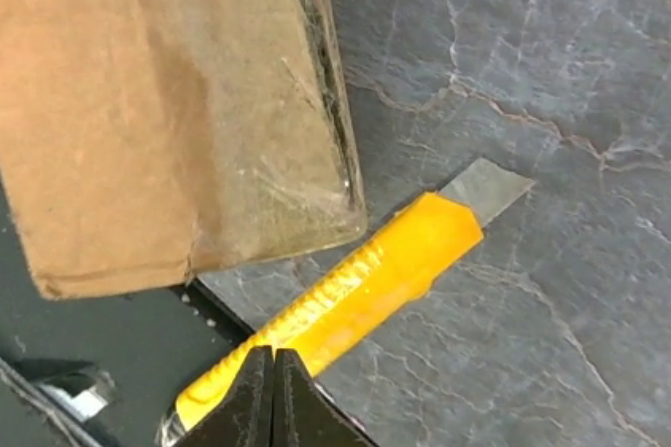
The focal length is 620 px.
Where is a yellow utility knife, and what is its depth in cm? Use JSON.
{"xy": [433, 233], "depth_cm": 18.7}
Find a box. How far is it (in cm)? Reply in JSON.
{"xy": [150, 34], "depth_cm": 11.6}
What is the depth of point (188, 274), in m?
0.13
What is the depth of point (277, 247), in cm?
12.8
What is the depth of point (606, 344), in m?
0.20
